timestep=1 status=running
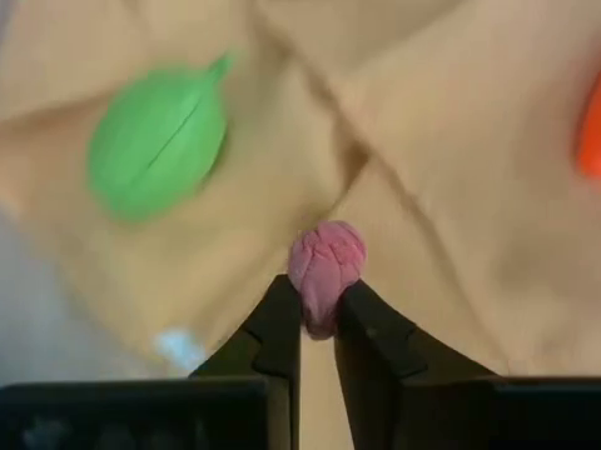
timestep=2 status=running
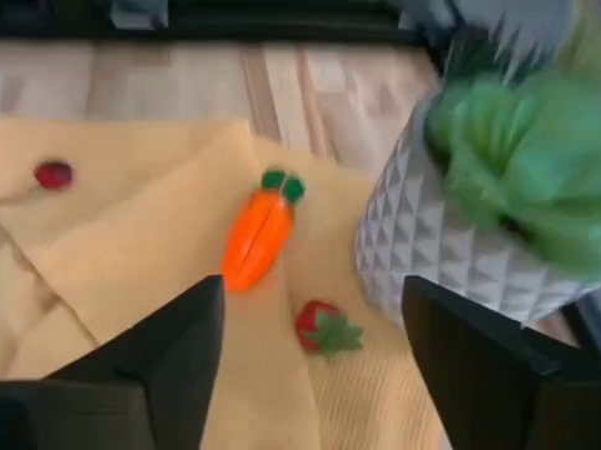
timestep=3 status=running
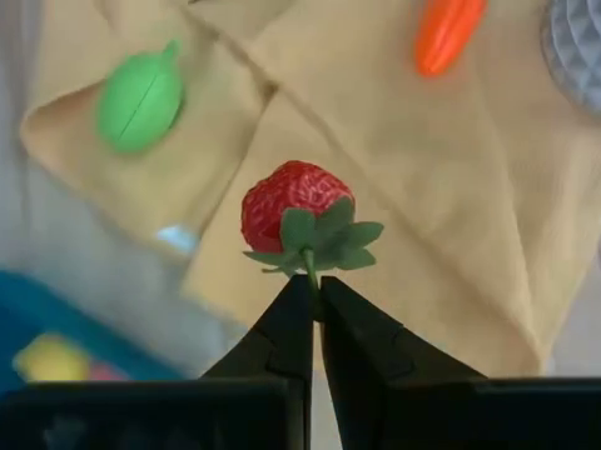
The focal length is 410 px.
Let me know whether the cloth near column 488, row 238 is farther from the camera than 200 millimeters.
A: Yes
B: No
A: Yes
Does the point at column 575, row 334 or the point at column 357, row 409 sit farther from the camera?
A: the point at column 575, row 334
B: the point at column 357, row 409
A: the point at column 575, row 334
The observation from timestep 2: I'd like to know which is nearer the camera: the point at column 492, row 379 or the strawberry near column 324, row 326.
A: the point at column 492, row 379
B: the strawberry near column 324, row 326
A: the point at column 492, row 379
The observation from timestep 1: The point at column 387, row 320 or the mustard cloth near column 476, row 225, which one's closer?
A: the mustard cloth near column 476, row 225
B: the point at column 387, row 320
B: the point at column 387, row 320
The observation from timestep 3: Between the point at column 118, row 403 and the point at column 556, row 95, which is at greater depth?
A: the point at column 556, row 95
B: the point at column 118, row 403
A: the point at column 556, row 95
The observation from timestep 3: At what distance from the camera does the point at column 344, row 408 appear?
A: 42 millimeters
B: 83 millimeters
B: 83 millimeters
